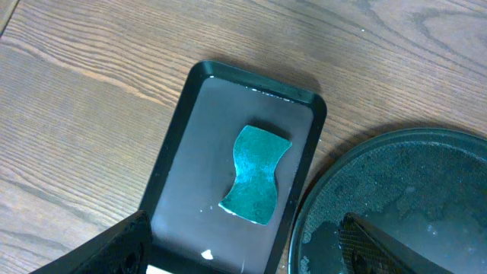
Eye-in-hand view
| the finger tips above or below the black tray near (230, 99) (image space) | below |
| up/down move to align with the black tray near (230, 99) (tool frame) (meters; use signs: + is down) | 0.037 |
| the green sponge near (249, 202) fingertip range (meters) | 0.223 |
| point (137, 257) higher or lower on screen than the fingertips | lower |
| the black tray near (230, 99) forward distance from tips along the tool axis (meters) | 0.278 |
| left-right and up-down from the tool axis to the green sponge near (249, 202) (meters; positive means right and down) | (0.005, 0.139) |
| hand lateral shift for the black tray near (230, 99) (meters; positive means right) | -0.021 |
